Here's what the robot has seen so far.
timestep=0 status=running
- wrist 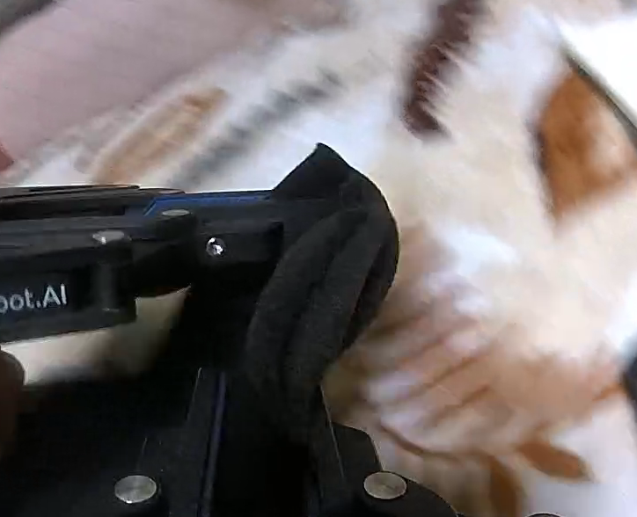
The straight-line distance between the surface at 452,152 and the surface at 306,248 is 0.151 metres.
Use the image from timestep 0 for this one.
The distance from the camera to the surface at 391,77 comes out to 0.344 metres.
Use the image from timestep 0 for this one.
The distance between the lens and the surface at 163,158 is 0.432 metres.
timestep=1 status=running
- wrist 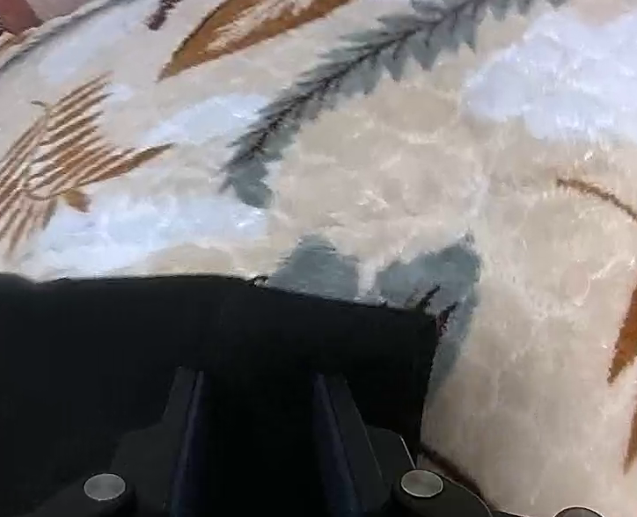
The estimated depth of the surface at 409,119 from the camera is 0.227 metres.
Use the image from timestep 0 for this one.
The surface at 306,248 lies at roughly 0.144 metres from the camera.
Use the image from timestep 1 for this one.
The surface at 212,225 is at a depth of 0.227 metres.
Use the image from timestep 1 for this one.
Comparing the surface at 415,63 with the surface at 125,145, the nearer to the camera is the surface at 415,63.
